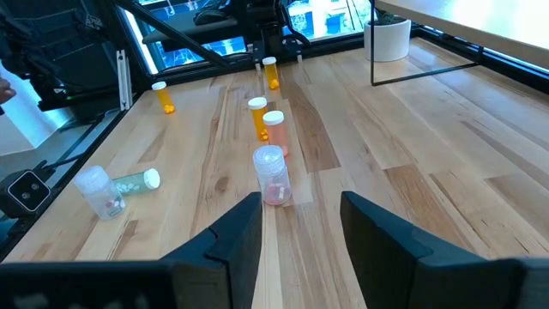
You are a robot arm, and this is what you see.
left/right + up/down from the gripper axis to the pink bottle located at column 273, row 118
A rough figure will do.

0.02 m to the left and 0.02 m down.

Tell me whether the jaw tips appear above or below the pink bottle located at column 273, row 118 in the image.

Below.

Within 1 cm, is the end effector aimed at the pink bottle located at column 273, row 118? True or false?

False.

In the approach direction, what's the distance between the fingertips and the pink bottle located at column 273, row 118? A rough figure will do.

0.24 m.

